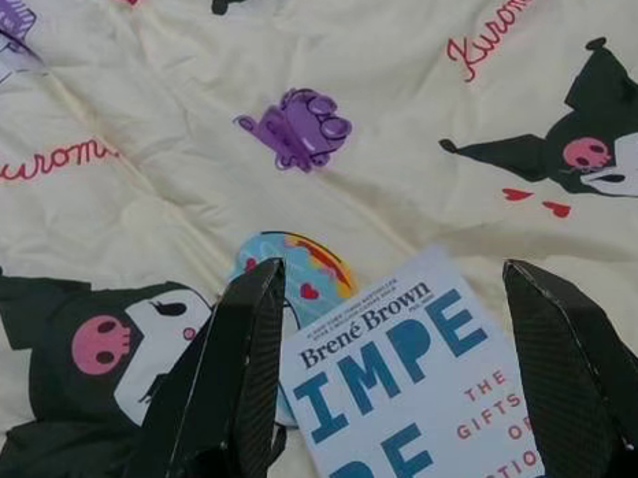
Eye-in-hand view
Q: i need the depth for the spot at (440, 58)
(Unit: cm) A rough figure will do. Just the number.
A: 53
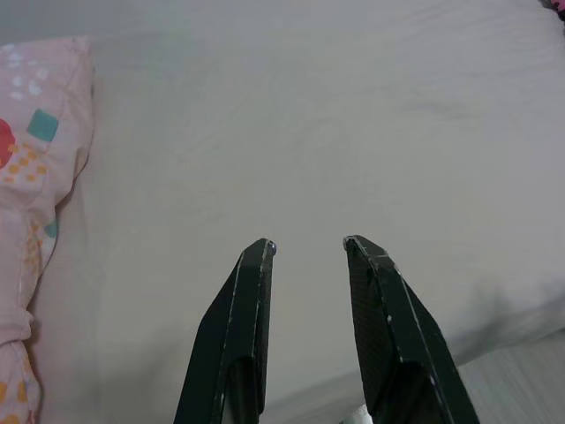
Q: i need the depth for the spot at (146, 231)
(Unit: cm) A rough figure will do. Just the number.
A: 38
